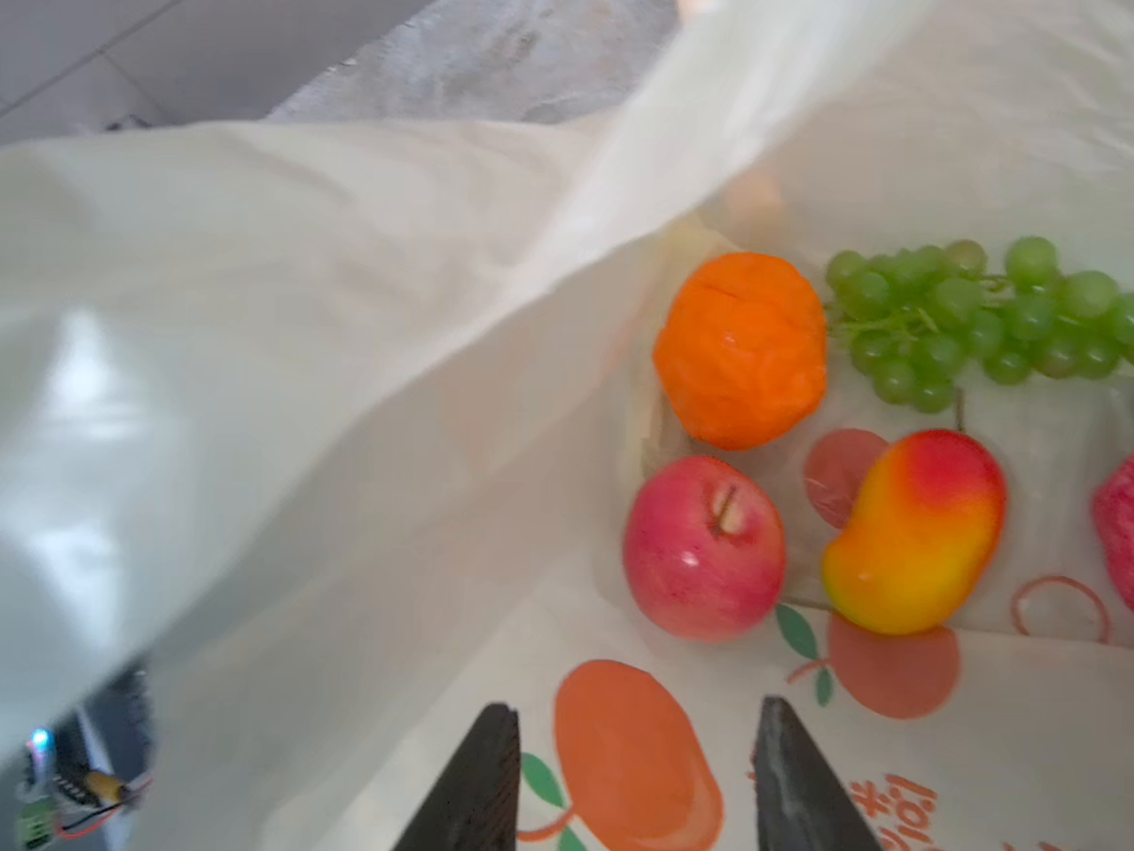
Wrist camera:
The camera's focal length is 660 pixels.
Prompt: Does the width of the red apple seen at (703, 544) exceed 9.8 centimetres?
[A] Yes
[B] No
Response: B

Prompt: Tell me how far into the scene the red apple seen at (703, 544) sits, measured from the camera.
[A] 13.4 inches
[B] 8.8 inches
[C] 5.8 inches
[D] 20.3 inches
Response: B

